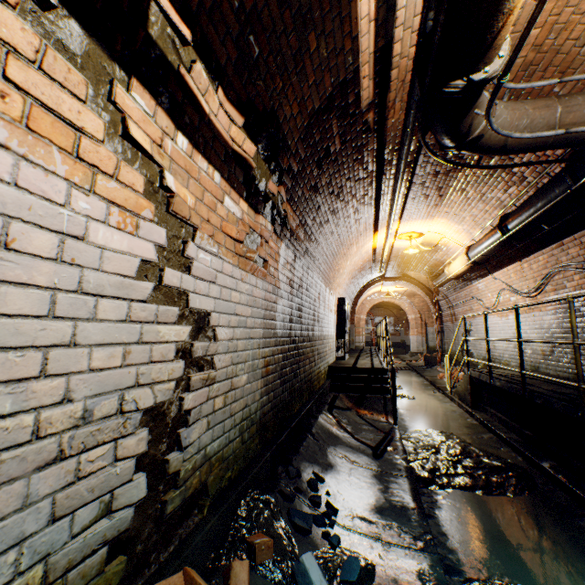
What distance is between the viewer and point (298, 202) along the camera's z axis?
12.0ft

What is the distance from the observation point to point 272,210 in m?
2.94

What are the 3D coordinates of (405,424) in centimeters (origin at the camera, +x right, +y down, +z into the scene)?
(225, 263, 583)

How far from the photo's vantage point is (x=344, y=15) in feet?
7.91

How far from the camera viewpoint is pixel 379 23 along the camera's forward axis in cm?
267

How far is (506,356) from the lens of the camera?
7891 mm

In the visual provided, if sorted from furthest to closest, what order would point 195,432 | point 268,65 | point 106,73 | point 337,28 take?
1. point 337,28
2. point 268,65
3. point 195,432
4. point 106,73

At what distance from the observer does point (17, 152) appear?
848mm

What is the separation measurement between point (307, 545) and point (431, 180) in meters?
5.95

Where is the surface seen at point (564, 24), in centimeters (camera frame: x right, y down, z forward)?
(267, -263, 287)

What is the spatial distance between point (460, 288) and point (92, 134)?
1215 cm

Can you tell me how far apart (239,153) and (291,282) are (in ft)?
6.37

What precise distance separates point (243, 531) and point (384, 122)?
467cm

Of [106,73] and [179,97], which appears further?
[179,97]

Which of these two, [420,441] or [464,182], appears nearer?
[420,441]

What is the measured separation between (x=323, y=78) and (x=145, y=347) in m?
2.85

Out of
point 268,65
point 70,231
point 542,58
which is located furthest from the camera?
point 542,58

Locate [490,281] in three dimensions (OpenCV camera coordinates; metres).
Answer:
(5.70, -0.33, 8.42)

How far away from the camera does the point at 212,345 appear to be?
72.2 inches

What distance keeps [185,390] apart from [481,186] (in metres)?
6.58

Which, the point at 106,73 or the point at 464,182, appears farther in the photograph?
the point at 464,182

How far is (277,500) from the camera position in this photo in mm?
2346

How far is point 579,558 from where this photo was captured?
93.3 inches
